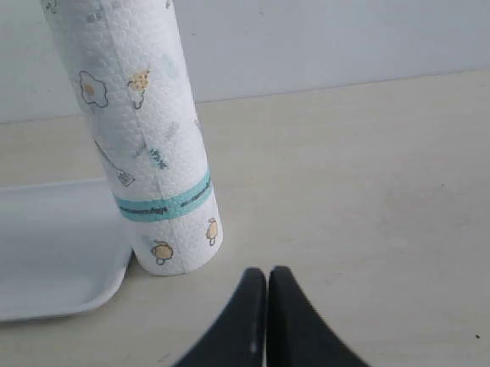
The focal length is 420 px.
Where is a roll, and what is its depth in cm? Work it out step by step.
Pixel: (144, 135)
Opposite edges: (95, 143), (195, 107)
Size in pixels = √((195 - 95)² + (143 - 107)²) = 106 px
Actual size ≈ 7.8 cm
Depth = focal length × actual size / size in pixels = 420 × 7.8 / 106 = 30.9 cm
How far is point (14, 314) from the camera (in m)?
0.347
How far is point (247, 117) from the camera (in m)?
0.630
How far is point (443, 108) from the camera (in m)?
0.586
